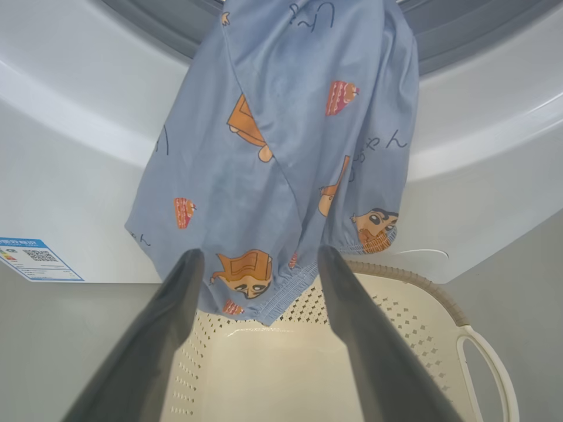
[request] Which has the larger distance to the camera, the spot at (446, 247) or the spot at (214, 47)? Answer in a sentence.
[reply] It's the spot at (446, 247).
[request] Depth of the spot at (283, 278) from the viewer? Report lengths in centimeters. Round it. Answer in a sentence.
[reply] The depth is 21 cm.
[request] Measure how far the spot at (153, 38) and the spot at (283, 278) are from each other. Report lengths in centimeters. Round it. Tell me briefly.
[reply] roughly 17 cm
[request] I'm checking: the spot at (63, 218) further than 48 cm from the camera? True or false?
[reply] False.
